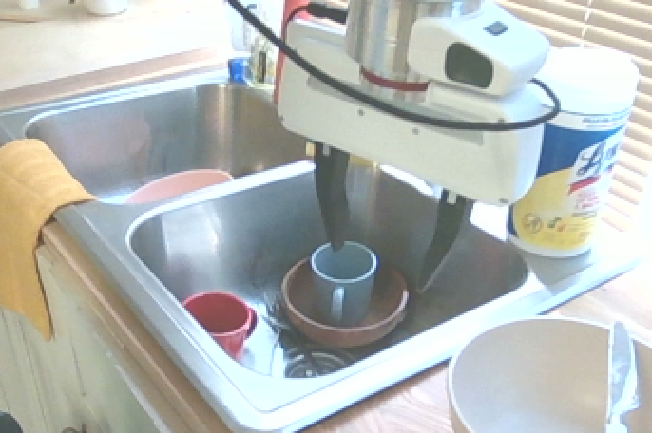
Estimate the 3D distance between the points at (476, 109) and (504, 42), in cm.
4.2
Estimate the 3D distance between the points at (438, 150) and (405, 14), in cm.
9.3
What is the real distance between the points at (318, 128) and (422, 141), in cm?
8.5
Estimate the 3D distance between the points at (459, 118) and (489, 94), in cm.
3.4
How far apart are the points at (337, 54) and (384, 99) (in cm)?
4.5
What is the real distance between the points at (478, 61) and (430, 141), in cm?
7.1
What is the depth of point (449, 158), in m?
0.485
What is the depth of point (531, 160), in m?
0.450
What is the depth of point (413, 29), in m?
0.435
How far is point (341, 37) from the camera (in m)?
0.511
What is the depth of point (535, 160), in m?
0.454
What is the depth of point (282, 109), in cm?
55.5
